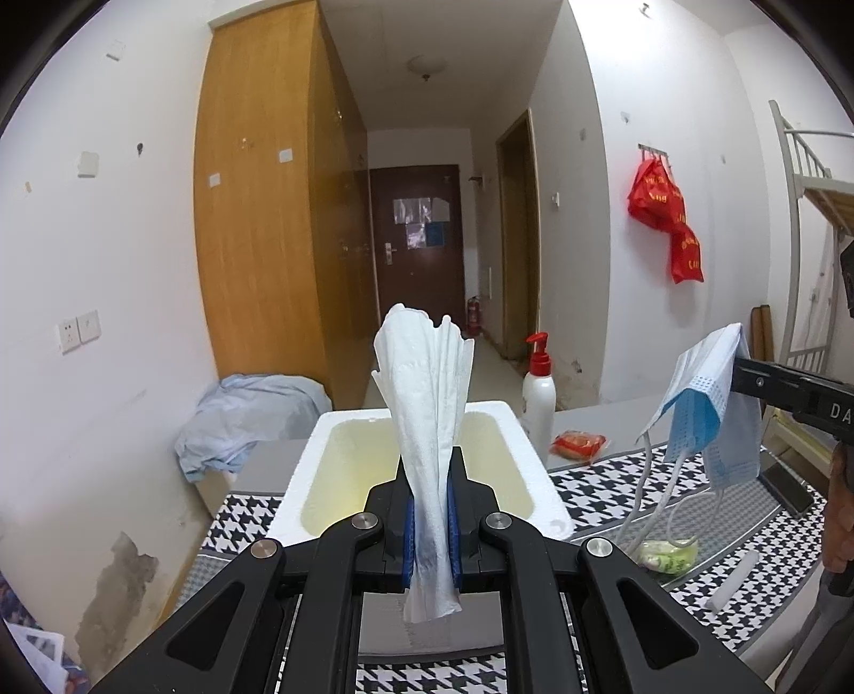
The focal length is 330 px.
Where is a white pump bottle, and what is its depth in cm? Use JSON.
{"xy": [539, 397], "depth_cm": 38.9}
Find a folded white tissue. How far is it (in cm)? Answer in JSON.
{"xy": [424, 384], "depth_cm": 11.7}
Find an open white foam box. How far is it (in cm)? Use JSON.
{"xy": [539, 470], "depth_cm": 21.0}
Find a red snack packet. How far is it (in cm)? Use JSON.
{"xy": [579, 443], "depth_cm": 45.7}
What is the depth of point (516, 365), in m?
2.860
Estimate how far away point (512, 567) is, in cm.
6.2
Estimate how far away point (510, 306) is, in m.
2.834
